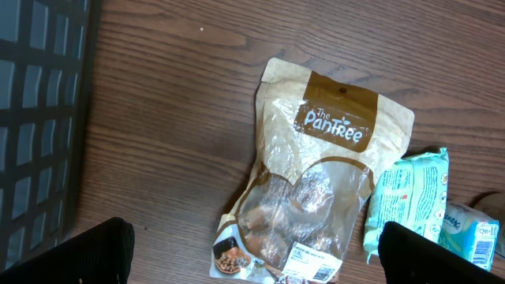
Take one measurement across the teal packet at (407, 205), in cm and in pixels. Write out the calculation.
Physical size: about 7.6 cm
Edge pixels: (370, 201), (444, 209)
Size in pixels = sqrt((444 - 370)^2 + (209 - 201)^2) = 74 px
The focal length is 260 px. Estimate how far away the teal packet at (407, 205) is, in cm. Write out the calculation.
Depth = focal length * physical size / size in pixels = 260 * 7.6 / 74 = 26.7 cm
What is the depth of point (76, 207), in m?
0.266
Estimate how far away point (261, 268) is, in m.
0.258
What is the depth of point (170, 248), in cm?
27.9
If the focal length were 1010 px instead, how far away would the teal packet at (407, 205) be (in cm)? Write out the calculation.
Depth = focal length * physical size / size in pixels = 1010 * 7.6 / 74 = 103.7 cm
